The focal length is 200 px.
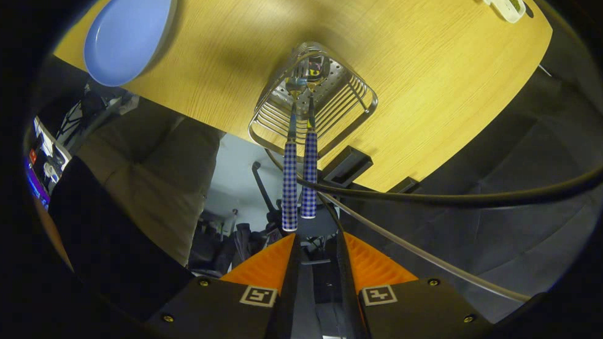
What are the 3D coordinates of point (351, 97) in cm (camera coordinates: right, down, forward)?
(5.9, -10.1, 22.0)

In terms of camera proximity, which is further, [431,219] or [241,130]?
[431,219]

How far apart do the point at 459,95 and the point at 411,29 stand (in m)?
0.13

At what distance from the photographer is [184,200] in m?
0.34

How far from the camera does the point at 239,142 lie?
104.9cm

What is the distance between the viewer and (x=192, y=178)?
384mm

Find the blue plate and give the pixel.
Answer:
(129,31)

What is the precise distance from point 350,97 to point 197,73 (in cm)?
20.8

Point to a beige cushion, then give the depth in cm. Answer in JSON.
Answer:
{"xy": [163, 176], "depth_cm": 32.5}

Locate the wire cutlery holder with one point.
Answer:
(316, 105)

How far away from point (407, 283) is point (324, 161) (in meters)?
0.26

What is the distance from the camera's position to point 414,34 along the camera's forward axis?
140mm

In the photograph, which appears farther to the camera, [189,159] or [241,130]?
[189,159]

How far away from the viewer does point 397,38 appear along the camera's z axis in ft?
0.49

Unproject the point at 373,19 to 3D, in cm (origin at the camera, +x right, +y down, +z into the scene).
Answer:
(7.2, -18.2, 13.7)

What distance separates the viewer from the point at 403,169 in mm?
314

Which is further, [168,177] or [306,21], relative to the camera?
[168,177]

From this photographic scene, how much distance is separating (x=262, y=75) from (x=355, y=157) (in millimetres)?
187

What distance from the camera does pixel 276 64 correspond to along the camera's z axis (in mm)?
199

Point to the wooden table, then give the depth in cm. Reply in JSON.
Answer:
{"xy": [414, 65], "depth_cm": 17.2}

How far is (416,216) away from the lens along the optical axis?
64.1cm
